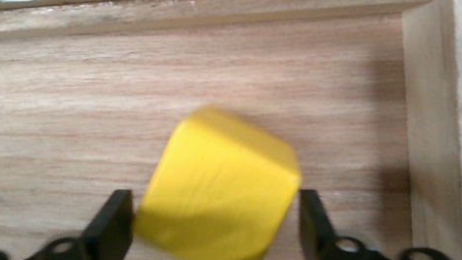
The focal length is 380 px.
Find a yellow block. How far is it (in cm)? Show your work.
Location: (224, 183)
Endpoints: (159, 164), (280, 225)
Size in pixels = sqrt((280 - 159)**2 + (225 - 164)**2) = 136 px
True size ~ 5.3 cm
Distance = focal length * true size / size in pixels = 380 * 5.3 / 136 = 14.8 cm
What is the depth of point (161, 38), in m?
0.215
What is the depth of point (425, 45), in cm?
17.6
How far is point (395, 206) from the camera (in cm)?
21.5
